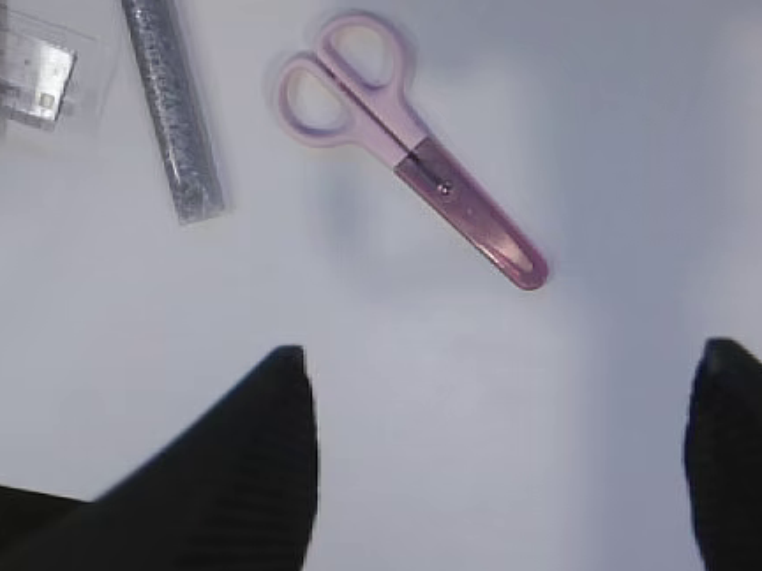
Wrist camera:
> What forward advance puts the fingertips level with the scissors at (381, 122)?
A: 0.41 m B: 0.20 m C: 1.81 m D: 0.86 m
B: 0.20 m
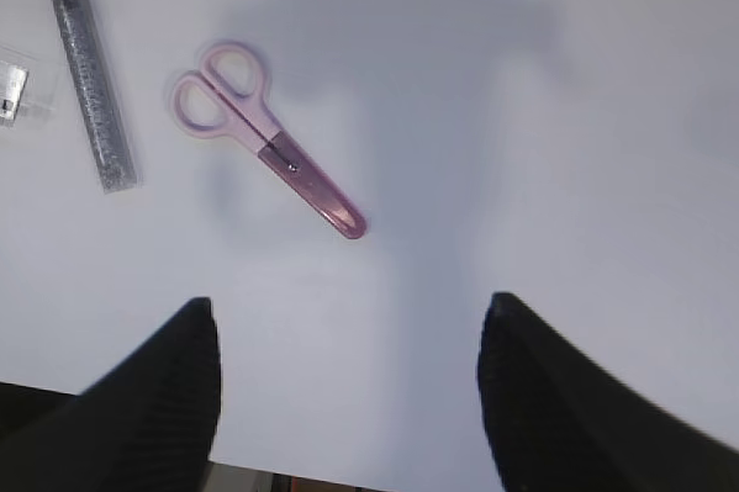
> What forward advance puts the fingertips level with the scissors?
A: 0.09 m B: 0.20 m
B: 0.20 m
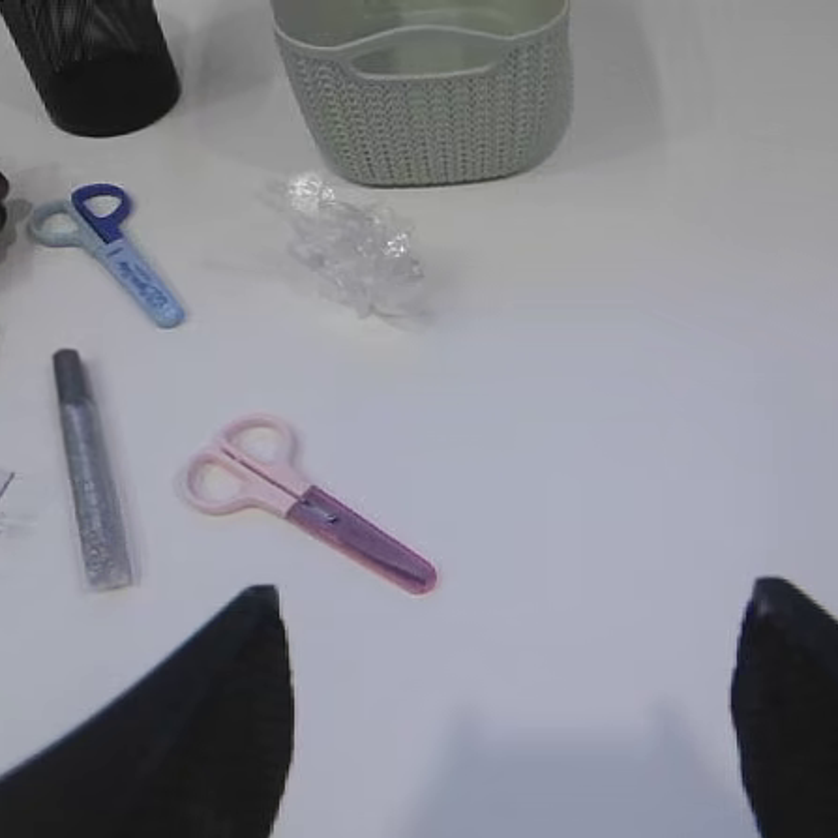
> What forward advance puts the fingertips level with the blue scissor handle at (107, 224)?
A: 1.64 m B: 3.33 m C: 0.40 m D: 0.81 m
C: 0.40 m
